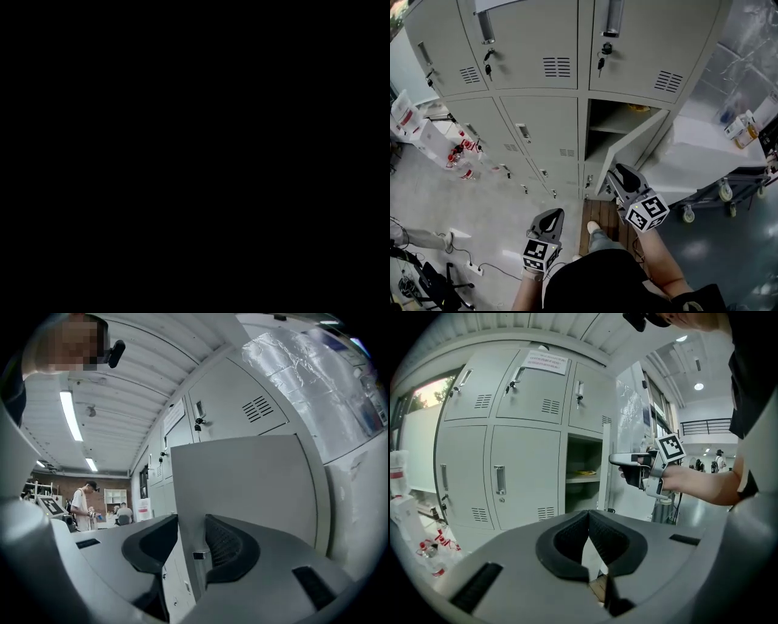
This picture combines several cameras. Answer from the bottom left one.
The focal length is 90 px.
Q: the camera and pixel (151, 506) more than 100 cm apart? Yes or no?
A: No
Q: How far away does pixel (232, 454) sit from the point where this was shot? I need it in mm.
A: Roughly 107 mm
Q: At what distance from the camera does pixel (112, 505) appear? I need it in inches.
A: Roughly 131.2 in
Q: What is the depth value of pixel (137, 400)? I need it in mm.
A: Roughly 1242 mm
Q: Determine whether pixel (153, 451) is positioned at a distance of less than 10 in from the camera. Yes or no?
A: No
